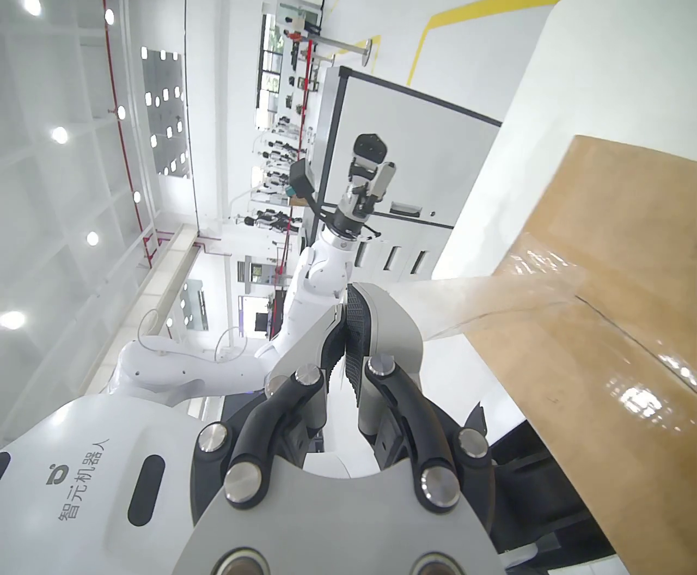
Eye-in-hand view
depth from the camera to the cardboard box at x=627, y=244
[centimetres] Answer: 19.0cm
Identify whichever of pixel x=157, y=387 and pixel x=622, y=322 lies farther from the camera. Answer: pixel x=157, y=387
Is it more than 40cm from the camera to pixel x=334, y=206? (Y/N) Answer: Y
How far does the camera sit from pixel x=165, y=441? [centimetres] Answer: 30.4cm
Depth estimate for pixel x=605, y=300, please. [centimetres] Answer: 20.1cm
